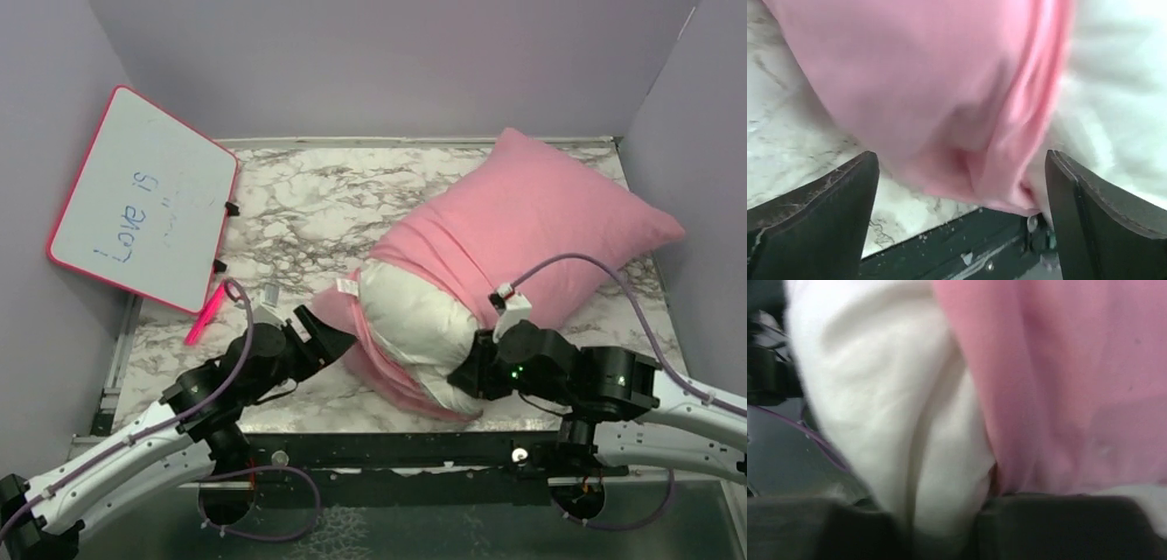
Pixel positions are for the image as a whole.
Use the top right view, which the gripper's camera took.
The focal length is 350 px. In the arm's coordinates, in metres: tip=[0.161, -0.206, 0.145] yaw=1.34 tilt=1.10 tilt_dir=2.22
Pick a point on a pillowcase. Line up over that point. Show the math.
Pillowcase: pixel (917, 36)
Spot straight below the gripper: (862, 138)
Offset right in the image ≈ -0.003 m
Offset up in the image ≈ 0.052 m
Image right, in the arm's axes = (cos(yaw), sin(yaw)) = (cos(1.34), sin(1.34)) = (0.229, 0.973)
Image up, in the arm's axes = (-sin(yaw), cos(yaw)) = (-0.973, 0.229)
Move = offset right × image right + offset up × image up = -0.003 × (0.229, 0.973) + 0.052 × (-0.973, 0.229) = (-0.051, 0.009) m
New position = tip + move = (0.161, -0.206) + (-0.051, 0.009) = (0.110, -0.197) m
Distance to move = √((-0.051)² + 0.009²) = 0.052 m
Already lined up (within 0.02 m)? 0.052 ≥ 0.02, so no
